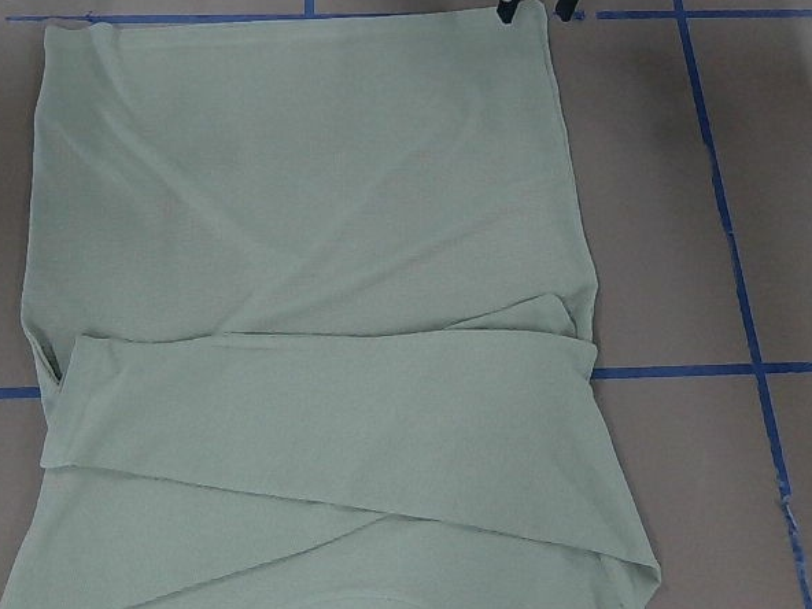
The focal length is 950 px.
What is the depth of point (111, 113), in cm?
93.0
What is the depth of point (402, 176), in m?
0.92
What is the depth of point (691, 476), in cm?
81.5
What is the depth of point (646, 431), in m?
0.83
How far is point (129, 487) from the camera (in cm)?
78.5
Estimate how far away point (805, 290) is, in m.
0.89
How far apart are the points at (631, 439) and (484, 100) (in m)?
0.36
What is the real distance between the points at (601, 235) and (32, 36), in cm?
60.7
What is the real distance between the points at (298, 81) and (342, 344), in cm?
28.8
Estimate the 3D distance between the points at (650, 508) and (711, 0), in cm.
55.9
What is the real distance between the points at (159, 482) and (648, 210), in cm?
51.9
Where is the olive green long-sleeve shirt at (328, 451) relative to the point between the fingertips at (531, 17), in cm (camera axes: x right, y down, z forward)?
-19.8, 40.9, -16.1
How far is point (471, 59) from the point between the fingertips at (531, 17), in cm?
7.4
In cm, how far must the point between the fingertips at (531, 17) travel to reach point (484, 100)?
9.8
